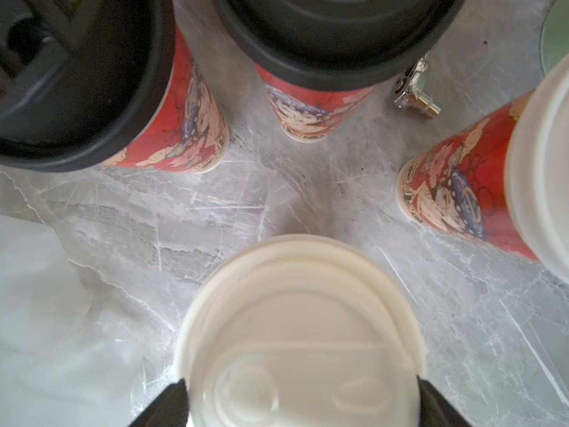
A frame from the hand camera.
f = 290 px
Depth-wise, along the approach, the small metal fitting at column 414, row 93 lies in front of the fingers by 19.8 centimetres.
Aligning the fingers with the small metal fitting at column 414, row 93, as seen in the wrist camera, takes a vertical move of 7.9 centimetres up.
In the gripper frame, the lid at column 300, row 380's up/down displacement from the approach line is 1.2 centimetres up.
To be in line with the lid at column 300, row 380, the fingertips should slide 0.2 centimetres right.
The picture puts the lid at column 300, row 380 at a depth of 8.8 centimetres.
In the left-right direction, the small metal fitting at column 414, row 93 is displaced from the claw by 9.8 centimetres right.
